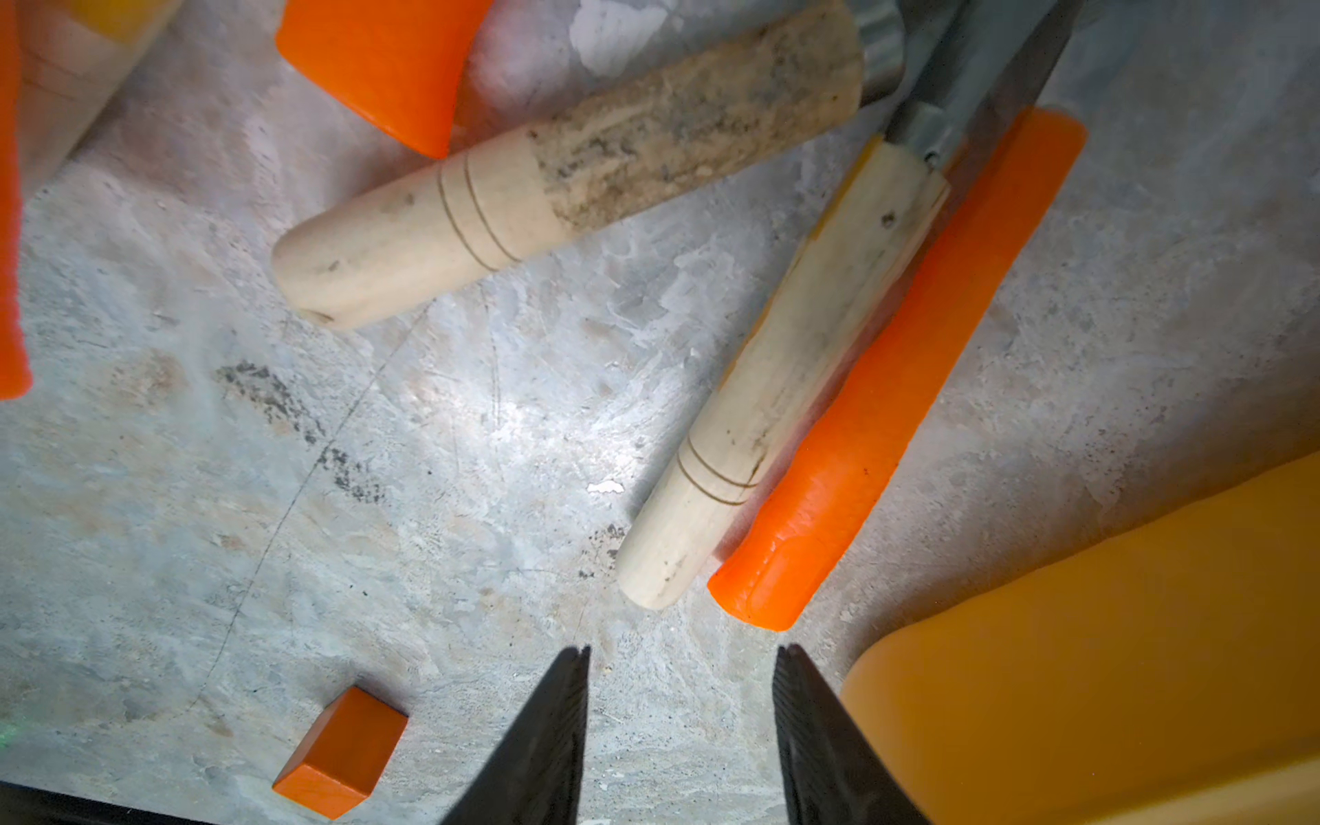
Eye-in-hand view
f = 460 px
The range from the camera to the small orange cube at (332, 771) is 18.0 cm.
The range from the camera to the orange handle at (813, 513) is 12.9 cm.
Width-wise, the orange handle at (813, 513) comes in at 1.9 cm.
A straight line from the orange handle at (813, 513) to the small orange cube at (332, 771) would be 20.7 cm long.
